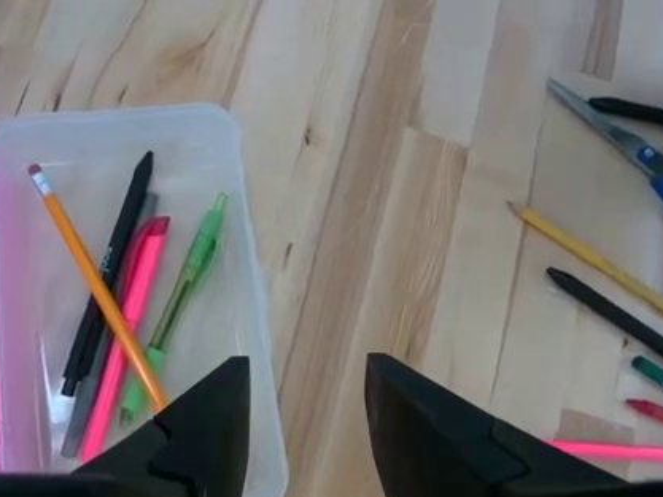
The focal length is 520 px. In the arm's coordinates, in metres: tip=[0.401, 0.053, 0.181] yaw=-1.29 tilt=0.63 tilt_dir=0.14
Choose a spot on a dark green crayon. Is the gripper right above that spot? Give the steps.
Dark green crayon: pixel (647, 367)
Going straight down, the gripper lands at: (251, 415)
Error right in the image: about 0.240 m
Error up in the image: about 0.028 m
Image right, in the arm's axes = (cos(yaw), sin(yaw)) = (cos(-1.29), sin(-1.29)) = (0.277, -0.961)
Image up, in the arm's axes = (-sin(yaw), cos(yaw)) = (0.961, 0.277)
Move = error right * image right + error up * image up = 0.240 * (0.277, -0.961) + 0.028 * (0.961, 0.277) = (0.093, -0.223) m
Goal = tip + move = (0.401, 0.053) + (0.093, -0.223) = (0.494, -0.170) m
Length of the move = sqrt(0.093^2 + (-0.223)^2) = 0.242 m
Lined up (within 0.02 m)? 0.242 >= 0.02, so no
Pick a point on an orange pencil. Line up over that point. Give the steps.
Orange pencil: pixel (86, 262)
Going straight down, the gripper lands at: (251, 415)
Error right in the image: about -0.090 m
Error up in the image: about 0.078 m
Image right, in the arm's axes = (cos(yaw), sin(yaw)) = (cos(-1.29), sin(-1.29)) = (0.277, -0.961)
Image up, in the arm's axes = (-sin(yaw), cos(yaw)) = (0.961, 0.277)
Move = error right * image right + error up * image up = -0.090 * (0.277, -0.961) + 0.078 * (0.961, 0.277) = (0.050, 0.108) m
Goal = tip + move = (0.401, 0.053) + (0.050, 0.108) = (0.451, 0.161) m
Length of the move = sqrt(0.050^2 + 0.108^2) = 0.119 m
Lined up before moving (within 0.02 m)? 0.119 >= 0.02, so no
